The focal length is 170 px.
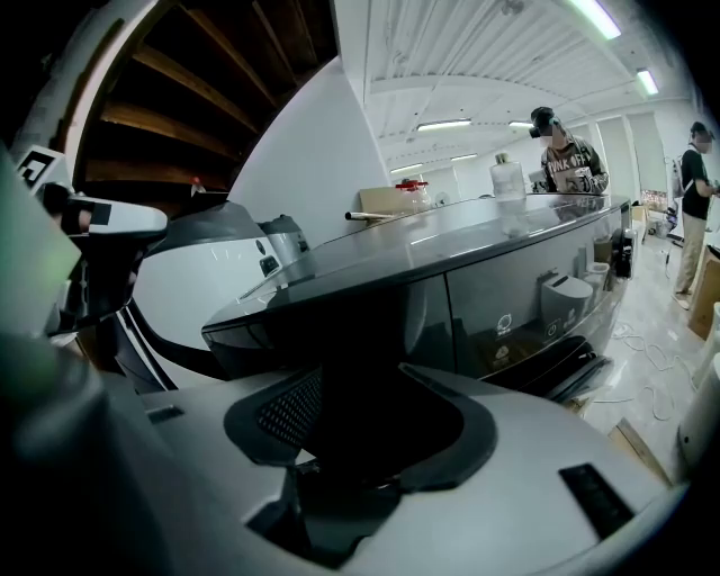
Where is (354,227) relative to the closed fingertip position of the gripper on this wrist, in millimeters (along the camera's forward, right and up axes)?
(1369, -47, 548)

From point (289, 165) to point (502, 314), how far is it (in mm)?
1661

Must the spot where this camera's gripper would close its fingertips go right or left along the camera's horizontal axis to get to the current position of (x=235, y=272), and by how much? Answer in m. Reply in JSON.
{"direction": "left", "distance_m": 0.279}

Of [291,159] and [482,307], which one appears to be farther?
[291,159]

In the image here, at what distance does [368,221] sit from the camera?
2.736 ft

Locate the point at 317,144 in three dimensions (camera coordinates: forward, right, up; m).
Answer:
(1.170, -0.361, 1.161)

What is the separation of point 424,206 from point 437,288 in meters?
0.901

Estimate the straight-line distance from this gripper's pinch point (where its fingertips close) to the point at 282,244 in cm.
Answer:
98.5

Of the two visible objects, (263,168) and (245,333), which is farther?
(263,168)

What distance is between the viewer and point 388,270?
0.321ft

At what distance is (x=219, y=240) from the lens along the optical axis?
314mm

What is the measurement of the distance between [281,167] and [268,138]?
29.8 centimetres

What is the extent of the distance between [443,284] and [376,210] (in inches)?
53.22

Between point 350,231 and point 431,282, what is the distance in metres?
1.475

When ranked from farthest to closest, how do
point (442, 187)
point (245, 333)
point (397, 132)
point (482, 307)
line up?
point (442, 187), point (397, 132), point (245, 333), point (482, 307)

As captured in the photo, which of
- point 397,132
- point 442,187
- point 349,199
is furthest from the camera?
point 442,187

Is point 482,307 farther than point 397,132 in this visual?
No

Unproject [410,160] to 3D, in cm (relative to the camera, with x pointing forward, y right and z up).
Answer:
(435.3, 147.3, 368.9)

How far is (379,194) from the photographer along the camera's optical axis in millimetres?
1327

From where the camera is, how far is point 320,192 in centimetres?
133.4

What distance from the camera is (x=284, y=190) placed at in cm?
128.5

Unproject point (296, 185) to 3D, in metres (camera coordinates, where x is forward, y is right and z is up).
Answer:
(1.281, -0.549, 0.836)

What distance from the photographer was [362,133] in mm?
1176

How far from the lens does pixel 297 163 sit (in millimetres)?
1211

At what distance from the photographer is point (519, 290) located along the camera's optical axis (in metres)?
0.081

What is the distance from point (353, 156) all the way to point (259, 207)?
3.064 ft

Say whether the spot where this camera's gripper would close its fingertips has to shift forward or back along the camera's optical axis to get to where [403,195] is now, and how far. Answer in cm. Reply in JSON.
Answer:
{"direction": "forward", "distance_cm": 76.5}
